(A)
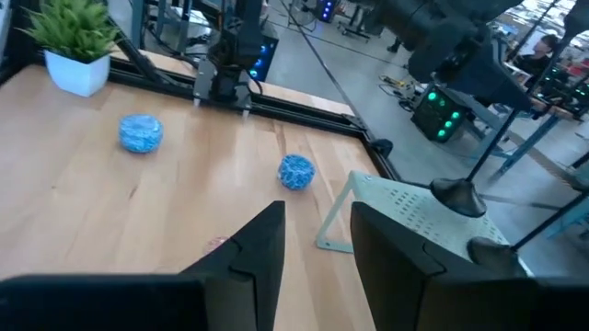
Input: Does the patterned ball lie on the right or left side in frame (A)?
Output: left
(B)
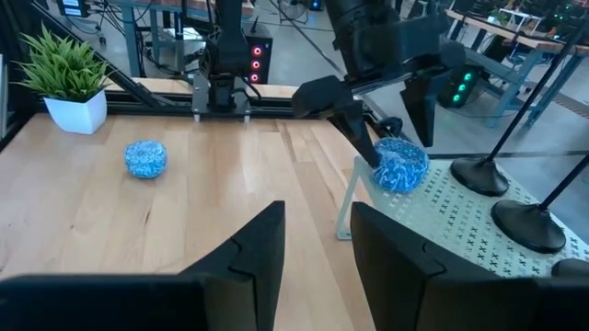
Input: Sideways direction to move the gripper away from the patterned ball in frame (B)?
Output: right
